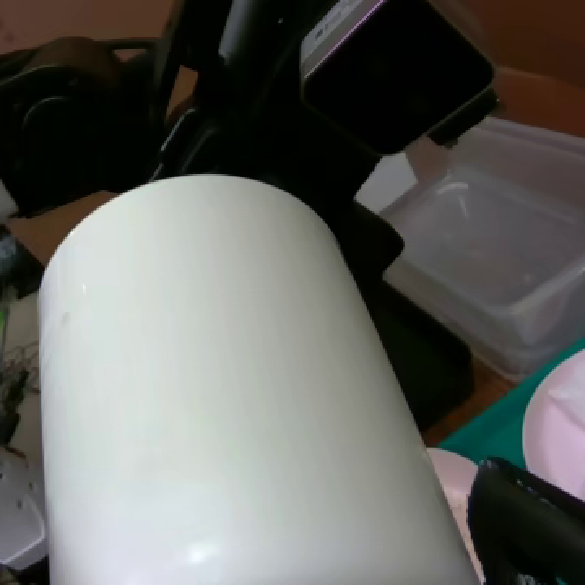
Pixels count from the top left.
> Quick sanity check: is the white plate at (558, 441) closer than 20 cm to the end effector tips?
No.
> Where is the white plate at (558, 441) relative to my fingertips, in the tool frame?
Right: 26.4 cm, then down: 20.4 cm, then forward: 25.1 cm.
